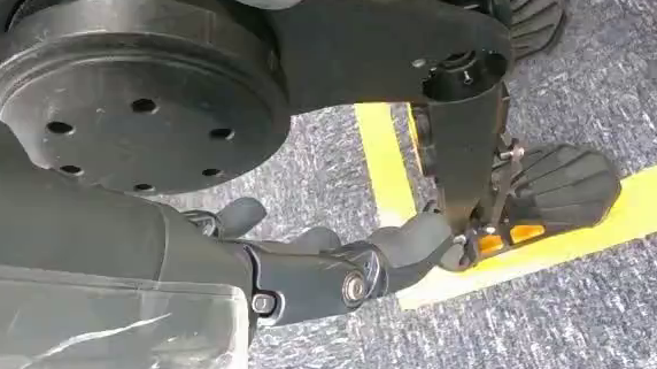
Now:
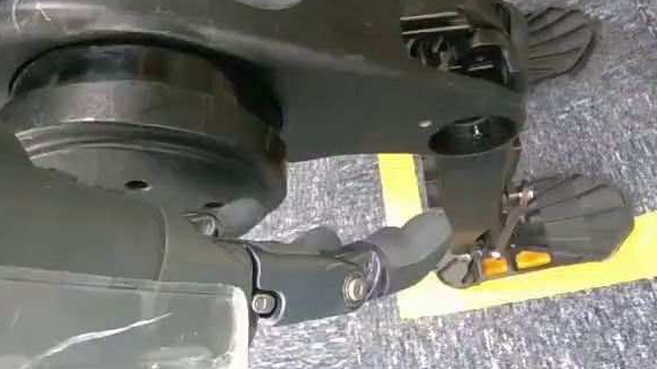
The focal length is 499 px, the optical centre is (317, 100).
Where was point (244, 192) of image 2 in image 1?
[250, 118]
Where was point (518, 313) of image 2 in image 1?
[518, 288]
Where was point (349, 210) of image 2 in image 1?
[340, 209]
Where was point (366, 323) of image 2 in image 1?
[367, 320]
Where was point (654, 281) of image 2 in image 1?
[645, 239]
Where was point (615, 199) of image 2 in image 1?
[600, 164]
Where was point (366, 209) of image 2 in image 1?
[357, 206]
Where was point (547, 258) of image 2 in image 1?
[540, 229]
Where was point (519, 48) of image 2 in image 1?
out of view
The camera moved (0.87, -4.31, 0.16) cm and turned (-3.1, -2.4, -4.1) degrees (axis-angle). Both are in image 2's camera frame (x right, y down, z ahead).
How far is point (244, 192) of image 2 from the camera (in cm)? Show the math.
In image 1: (250, 118)
Lens distortion: small
Without the rotation = (250, 118) rotated by (3.1, 2.4, 4.1) degrees = (271, 87)
Shift in y = 87 - 192 = -105 px
Pixels from centre = 87 - 100 = -13 px
Depth = (focal length * move down - pixels from centre * move ahead) / shift = (499 * (-4.31) - (-13) * 0.16) / (-105) = (-2150.69 - (-2.08)) / (-105) = -2148.61 / (-105) = 20.5 cm
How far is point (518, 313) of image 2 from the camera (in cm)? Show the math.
In image 1: (518, 288)
Lens distortion: small
Without the rotation = (518, 288) rotated by (3.1, 2.4, 4.1) degrees = (525, 275)
Shift in y = 275 - 313 = -38 px
Pixels from centre = 275 - 100 = 175 px
Depth = (focal length * move down - pixels from centre * move ahead) / shift = (499 * (-4.31) - 175 * 0.16) / (-38) = (-2150.69 - 28) / (-38) = -2178.69 / (-38) = 57.3 cm
